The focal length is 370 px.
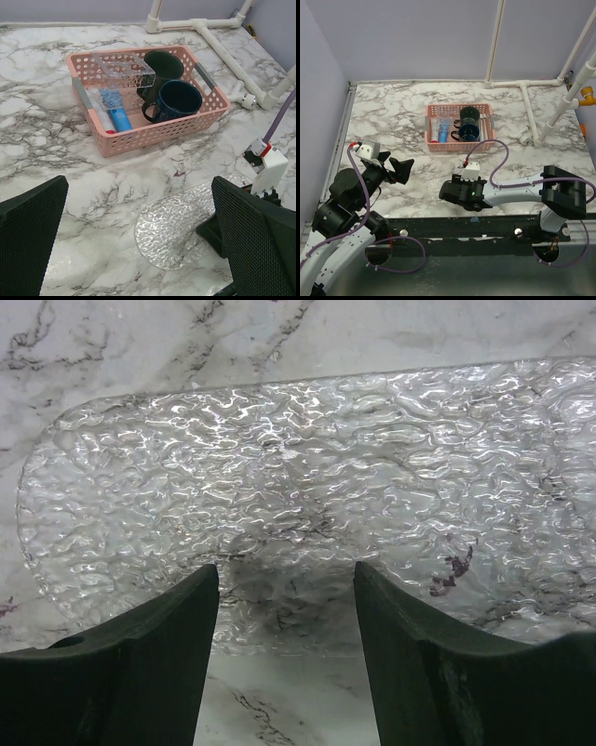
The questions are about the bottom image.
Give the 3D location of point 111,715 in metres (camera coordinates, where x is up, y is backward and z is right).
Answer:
(-0.035, -0.067, -0.035)

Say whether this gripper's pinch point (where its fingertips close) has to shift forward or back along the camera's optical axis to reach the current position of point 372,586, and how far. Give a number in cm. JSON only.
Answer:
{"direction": "back", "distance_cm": 3.4}

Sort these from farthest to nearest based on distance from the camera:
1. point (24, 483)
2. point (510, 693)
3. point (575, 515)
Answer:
point (24, 483) → point (575, 515) → point (510, 693)

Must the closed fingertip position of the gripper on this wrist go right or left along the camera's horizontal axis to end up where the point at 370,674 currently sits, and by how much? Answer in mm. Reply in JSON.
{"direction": "right", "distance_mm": 29}

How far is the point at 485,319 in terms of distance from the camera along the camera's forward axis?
0.133m

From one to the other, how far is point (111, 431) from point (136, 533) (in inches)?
1.84

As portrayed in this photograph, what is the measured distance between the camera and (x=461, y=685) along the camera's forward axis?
5.1 centimetres

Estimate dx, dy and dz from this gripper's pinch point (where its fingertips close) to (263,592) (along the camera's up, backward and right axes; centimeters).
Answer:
(-1.1, -1.4, -1.1)

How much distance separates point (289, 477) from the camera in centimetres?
15.3

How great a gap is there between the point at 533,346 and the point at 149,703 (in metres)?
0.168

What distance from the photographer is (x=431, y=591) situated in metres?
0.152

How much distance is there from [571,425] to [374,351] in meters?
0.079

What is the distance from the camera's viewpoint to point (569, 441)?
0.443 ft

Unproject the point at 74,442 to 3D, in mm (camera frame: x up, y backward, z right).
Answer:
(39, -165, -104)

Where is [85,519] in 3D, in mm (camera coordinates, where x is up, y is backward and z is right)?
(3, -171, -102)

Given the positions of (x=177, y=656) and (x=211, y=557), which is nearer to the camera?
(x=177, y=656)

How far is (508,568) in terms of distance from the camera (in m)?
0.146

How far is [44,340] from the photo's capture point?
16.0 cm

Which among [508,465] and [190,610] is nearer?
[190,610]

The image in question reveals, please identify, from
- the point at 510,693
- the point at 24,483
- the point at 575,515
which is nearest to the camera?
the point at 510,693

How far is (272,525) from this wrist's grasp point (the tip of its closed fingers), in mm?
22

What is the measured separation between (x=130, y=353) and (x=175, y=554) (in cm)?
8.9

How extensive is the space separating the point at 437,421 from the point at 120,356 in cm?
13.6

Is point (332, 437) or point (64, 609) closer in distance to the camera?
point (332, 437)

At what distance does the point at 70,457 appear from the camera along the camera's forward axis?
167mm

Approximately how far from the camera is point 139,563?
17.0 cm

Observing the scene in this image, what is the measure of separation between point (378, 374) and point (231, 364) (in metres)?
0.060
